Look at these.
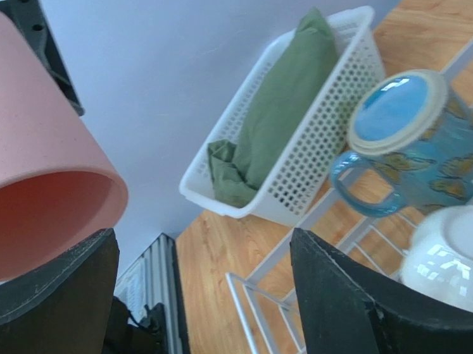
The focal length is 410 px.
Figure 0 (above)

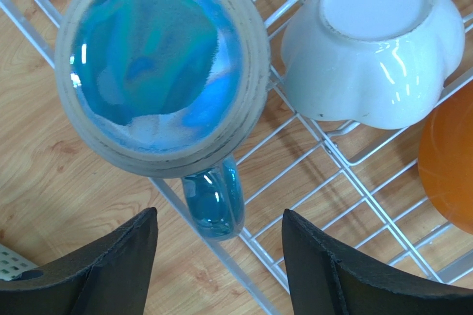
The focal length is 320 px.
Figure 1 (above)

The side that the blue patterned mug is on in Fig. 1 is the left.
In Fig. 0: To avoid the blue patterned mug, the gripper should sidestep left.
